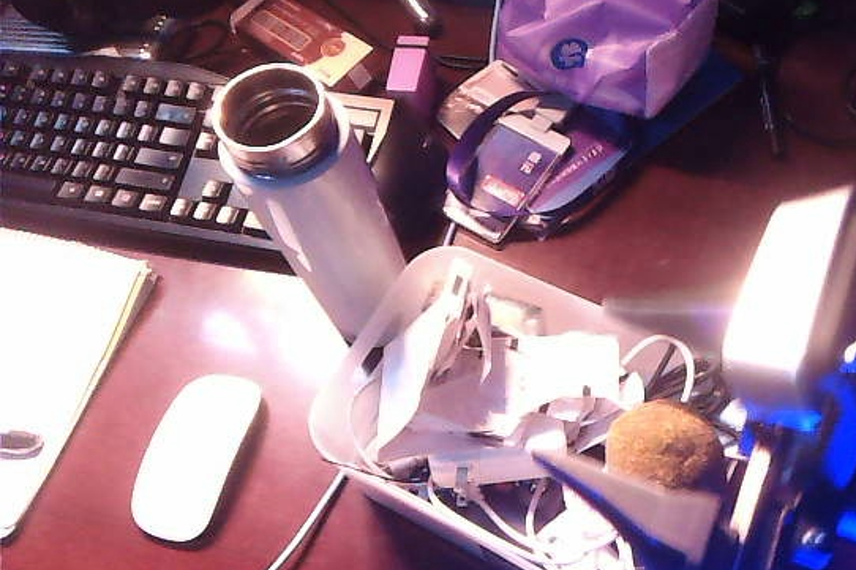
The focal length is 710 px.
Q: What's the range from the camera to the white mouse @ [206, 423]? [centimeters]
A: 48.8 cm.
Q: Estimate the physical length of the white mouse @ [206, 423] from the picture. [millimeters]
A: 115 mm.
